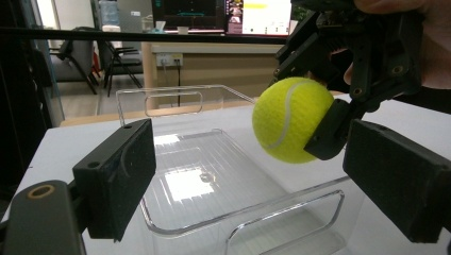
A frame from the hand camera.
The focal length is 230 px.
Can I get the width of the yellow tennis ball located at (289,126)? 4.7 centimetres
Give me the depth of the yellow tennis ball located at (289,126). 15.7 centimetres
